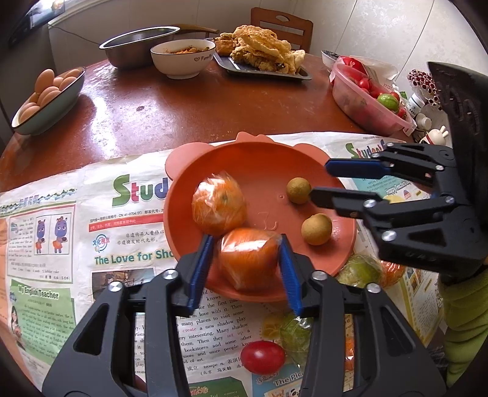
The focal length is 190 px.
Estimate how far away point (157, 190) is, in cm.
15.2
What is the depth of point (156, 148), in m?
0.182
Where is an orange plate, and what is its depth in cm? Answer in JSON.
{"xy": [261, 164], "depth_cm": 17.7}
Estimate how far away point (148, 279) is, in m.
0.117
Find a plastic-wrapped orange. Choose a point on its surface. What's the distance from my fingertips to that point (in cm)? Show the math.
Where the fingertips would meet: at (243, 244), depth ≈ 13.1 cm
Plastic-wrapped orange: at (219, 210), depth ≈ 11.8 cm
Ahead = object depth - fingertip depth = 11.8 - 13.1 = -1.3 cm
Right of the fingertips ≈ -1.5 cm
Down from the fingertips ≈ -2.5 cm
Distance = sqrt(ahead^2 + right^2 + down^2) = sqrt((-1.3)^2 + (-1.5)^2 + (-2.5)^2) = 3.2 cm
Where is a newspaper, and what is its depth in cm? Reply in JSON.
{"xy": [112, 218], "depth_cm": 13.1}
